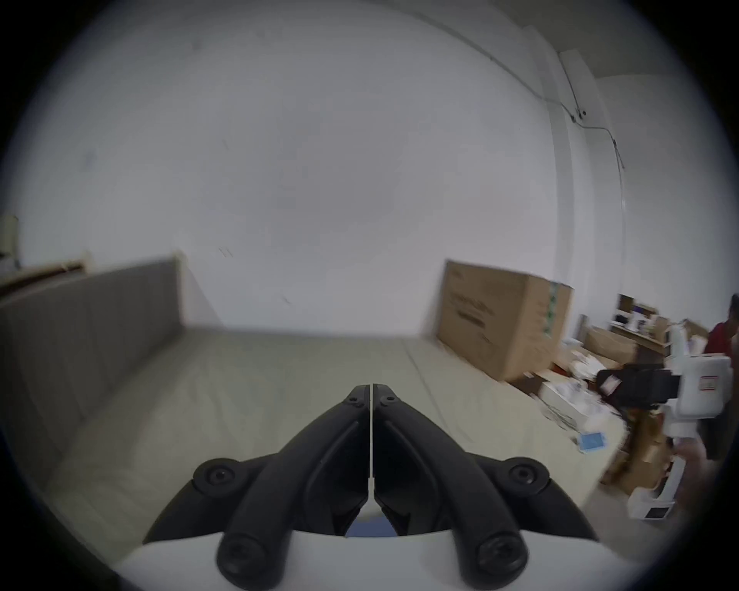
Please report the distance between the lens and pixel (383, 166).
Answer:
Approximately 106.9 cm.
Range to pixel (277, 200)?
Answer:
96.0 cm, roughly.
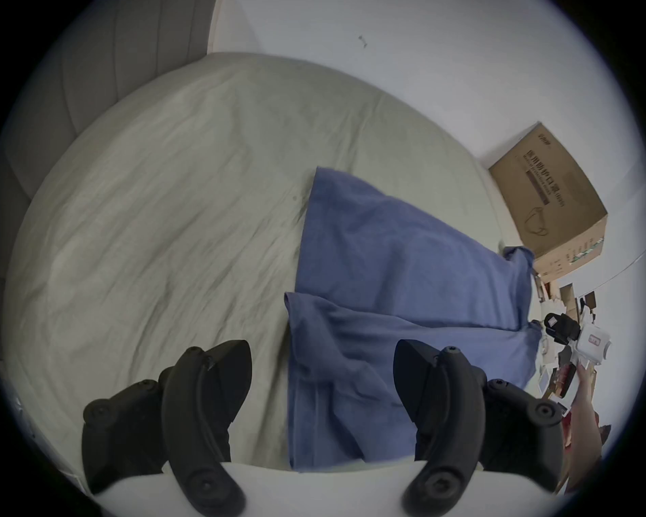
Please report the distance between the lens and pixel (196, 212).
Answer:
Approximately 15.0 cm.
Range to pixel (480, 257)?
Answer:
29.0 cm, roughly.
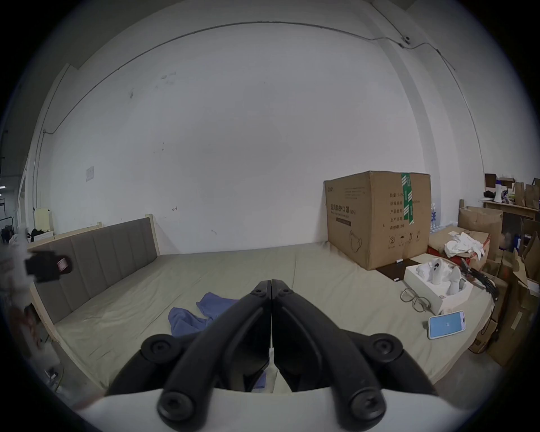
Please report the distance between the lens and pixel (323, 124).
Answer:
Approximately 116.6 cm.
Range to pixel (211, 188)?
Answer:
120.1 cm, roughly.
